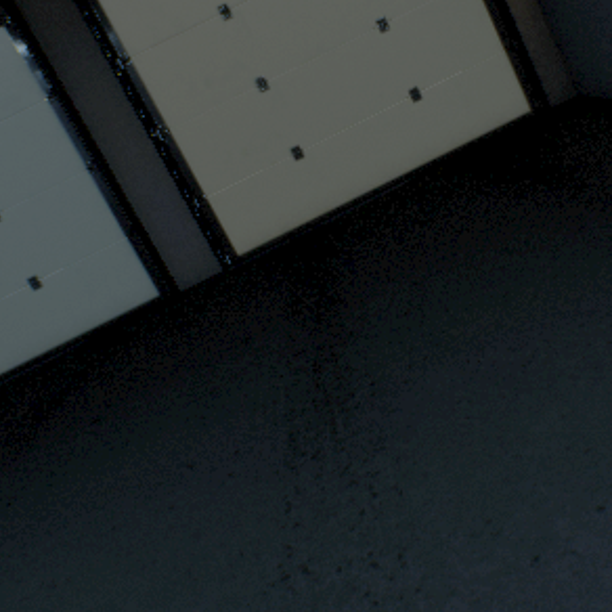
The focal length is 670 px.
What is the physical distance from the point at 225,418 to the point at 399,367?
2.33 feet

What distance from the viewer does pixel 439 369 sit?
2.07 m

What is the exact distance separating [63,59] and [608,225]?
357cm

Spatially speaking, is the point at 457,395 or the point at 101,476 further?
the point at 101,476

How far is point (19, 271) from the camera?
4.76 meters

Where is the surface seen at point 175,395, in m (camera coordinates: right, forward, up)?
(-0.54, 3.05, -0.35)

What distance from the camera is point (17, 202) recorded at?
460 cm

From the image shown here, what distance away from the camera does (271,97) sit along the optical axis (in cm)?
436

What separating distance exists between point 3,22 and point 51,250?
1512mm

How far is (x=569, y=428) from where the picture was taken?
1545 millimetres

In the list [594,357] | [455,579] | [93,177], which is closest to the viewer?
[455,579]

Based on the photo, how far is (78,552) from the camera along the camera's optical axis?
7.40 ft

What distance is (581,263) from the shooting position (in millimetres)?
2191

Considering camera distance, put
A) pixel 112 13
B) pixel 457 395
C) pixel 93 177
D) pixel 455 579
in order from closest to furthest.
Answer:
pixel 455 579 < pixel 457 395 < pixel 112 13 < pixel 93 177

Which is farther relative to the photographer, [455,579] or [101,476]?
[101,476]

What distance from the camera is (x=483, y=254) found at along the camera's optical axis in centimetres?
269

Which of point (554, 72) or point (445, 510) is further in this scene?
point (554, 72)

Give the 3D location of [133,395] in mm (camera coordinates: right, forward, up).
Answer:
(-781, 3331, -377)

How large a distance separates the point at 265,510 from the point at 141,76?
10.8 ft

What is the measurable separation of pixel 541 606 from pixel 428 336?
1160 millimetres

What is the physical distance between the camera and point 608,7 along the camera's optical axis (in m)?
3.26

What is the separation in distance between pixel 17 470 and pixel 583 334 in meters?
2.48

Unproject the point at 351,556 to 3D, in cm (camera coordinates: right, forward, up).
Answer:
(11, 158, -53)
